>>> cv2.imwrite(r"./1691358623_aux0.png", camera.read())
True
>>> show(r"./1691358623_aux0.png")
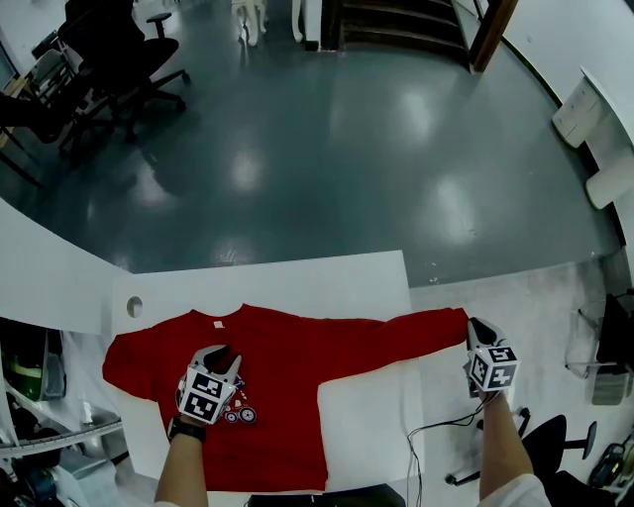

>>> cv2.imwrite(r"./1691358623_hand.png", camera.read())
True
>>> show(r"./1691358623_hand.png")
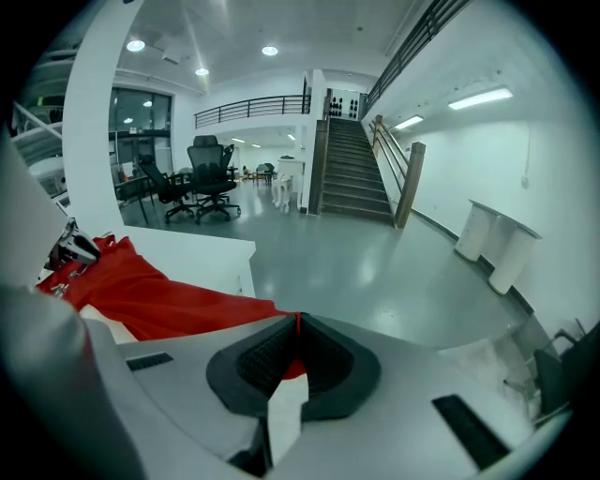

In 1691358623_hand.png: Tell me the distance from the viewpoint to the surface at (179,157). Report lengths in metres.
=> 4.27 meters
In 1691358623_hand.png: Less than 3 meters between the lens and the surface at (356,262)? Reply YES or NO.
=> YES
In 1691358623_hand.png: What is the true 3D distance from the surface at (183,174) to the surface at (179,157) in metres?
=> 5.16 meters
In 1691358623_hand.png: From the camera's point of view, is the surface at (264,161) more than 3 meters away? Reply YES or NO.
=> YES
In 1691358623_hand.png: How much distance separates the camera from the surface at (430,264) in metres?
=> 1.14 meters
